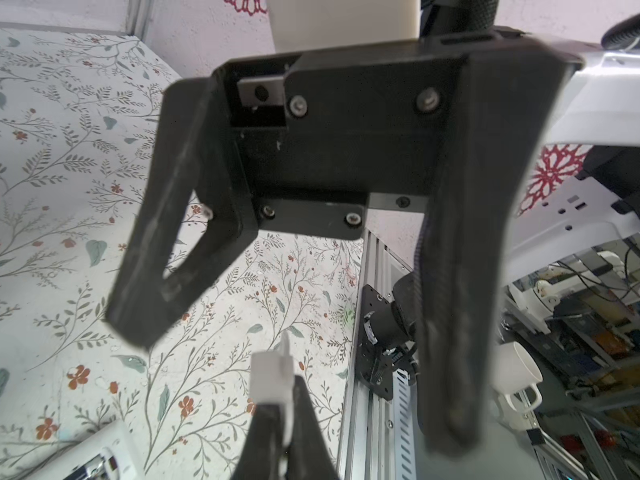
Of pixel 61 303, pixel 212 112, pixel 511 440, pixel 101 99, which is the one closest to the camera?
pixel 212 112

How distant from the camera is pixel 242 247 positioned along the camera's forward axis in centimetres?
11.7

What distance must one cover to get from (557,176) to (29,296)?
835 millimetres

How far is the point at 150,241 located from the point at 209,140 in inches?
1.50

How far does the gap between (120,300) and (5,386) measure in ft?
0.78

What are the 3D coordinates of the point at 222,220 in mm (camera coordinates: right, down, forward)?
(-44, -8, 113)

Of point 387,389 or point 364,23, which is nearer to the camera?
point 364,23

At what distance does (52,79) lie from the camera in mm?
348

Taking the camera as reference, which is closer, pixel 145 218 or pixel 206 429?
pixel 145 218

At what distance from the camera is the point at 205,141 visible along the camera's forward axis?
0.277 feet

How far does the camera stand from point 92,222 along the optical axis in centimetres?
27.9

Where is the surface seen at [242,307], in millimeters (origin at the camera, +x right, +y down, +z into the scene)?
(-107, 86, 352)

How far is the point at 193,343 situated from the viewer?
0.930 feet

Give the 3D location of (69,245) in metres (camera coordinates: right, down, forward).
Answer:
(-0.264, 0.005, 0.250)

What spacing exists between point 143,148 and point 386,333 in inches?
19.13

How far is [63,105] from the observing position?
0.34 m

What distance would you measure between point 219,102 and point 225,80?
2.1 cm

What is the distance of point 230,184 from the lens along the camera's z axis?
0.10 meters

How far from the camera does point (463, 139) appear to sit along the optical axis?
0.216ft

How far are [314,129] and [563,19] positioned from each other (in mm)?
651

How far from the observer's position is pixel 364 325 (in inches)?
19.43

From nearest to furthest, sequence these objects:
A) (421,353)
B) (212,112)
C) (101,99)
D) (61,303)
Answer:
(421,353) < (212,112) < (61,303) < (101,99)

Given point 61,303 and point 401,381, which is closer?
point 61,303
